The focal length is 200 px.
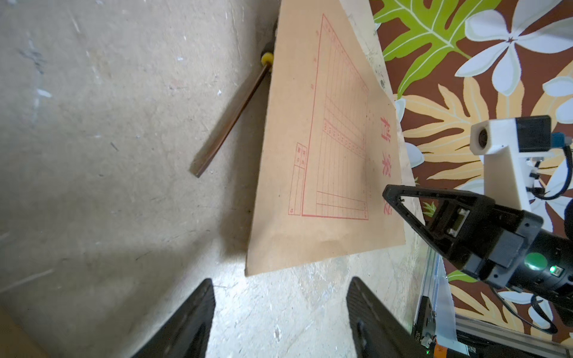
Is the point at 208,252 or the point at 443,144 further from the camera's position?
the point at 443,144

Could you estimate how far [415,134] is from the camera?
0.480 m

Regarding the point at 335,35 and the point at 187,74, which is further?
the point at 335,35

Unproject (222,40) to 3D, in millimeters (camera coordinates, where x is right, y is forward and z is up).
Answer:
(-44, 141, 89)

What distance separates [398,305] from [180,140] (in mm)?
366

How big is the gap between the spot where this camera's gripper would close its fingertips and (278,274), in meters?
0.060

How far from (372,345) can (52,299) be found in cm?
12.2

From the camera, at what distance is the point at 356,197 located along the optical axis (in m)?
0.242

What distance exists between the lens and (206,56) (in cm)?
13.2

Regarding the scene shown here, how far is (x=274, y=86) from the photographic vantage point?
0.435 feet

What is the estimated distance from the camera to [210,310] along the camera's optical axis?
88 millimetres

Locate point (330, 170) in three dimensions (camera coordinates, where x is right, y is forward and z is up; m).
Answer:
(0.045, 0.196, 0.005)

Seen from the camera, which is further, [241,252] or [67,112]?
[241,252]

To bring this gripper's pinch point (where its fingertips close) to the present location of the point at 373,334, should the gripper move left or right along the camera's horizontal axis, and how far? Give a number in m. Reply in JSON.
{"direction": "right", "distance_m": 0.032}

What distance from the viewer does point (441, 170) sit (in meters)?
0.473

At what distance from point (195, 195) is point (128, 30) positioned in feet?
0.284

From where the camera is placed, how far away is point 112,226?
0.090 meters

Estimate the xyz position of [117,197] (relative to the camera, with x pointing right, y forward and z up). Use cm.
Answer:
(-7.7, 9.2, -0.9)

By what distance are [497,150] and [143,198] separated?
0.980 feet

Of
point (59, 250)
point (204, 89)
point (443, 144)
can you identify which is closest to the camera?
point (59, 250)

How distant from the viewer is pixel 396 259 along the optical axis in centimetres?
32.3

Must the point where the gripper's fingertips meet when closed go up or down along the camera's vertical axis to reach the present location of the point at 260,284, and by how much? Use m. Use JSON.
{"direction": "down", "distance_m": 0.020}

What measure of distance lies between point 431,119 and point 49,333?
58.6 centimetres

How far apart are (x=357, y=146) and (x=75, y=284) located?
0.840 ft

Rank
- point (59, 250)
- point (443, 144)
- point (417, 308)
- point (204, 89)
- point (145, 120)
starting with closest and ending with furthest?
1. point (59, 250)
2. point (145, 120)
3. point (204, 89)
4. point (417, 308)
5. point (443, 144)

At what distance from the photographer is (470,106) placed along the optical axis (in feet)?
1.306

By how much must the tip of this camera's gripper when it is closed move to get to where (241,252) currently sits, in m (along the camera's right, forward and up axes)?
(-0.029, 0.037, 0.003)
